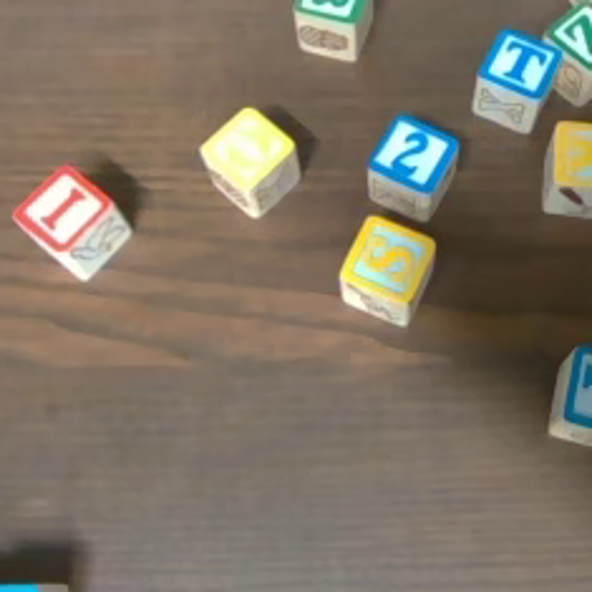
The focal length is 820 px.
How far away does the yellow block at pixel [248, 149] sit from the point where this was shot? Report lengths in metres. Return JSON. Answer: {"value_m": 0.343}
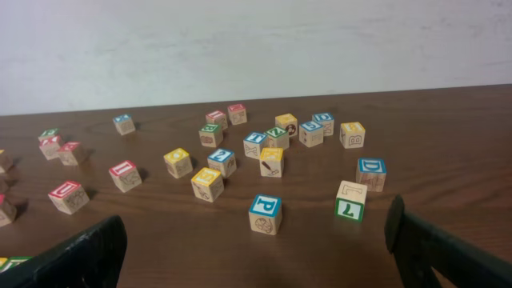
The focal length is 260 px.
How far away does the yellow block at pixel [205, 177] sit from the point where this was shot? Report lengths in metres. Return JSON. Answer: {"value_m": 0.340}
